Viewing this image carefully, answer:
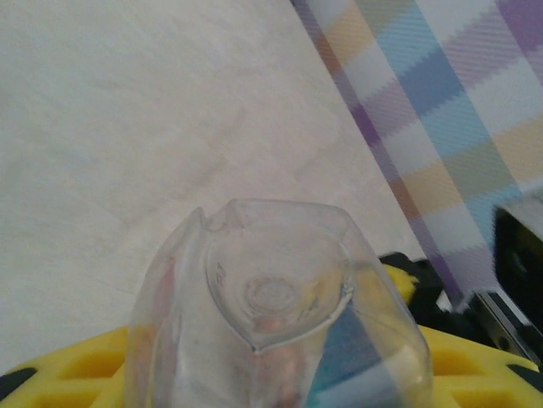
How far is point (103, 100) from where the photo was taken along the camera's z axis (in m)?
0.374

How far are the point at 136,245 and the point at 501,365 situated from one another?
0.333 metres

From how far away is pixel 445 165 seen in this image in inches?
24.19

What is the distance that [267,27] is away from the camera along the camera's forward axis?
1.907 ft

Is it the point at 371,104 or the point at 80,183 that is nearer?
the point at 80,183

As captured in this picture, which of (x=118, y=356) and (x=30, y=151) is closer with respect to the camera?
(x=118, y=356)

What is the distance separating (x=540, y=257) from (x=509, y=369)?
5.1 centimetres

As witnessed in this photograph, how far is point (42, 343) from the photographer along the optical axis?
0.276 m

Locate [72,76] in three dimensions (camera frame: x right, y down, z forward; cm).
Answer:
(-21.4, -14.1, 36.3)

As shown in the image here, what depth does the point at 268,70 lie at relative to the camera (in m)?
0.545

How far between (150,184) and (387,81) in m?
0.502

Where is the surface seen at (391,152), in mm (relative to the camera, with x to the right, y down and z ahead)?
(256, -108, 682)

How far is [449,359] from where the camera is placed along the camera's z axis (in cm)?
6.9

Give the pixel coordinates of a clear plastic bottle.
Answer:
(279, 314)

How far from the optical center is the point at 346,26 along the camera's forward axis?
0.663 m

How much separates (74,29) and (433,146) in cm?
59.4

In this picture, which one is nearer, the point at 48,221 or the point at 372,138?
the point at 48,221

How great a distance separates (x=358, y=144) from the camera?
0.618 metres
